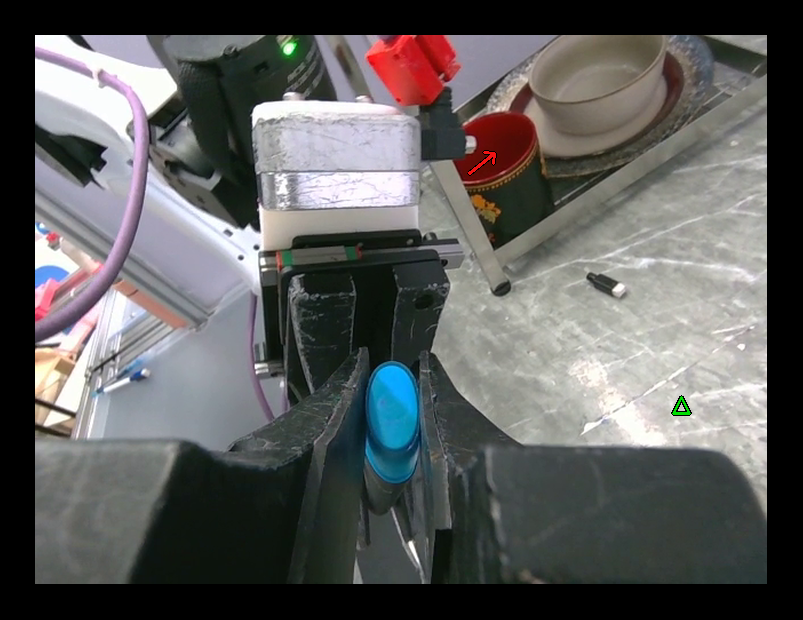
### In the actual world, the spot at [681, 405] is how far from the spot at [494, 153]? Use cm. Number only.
31.0

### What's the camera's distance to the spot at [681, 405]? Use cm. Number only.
36.1

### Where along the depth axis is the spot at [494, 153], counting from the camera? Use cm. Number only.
49.4

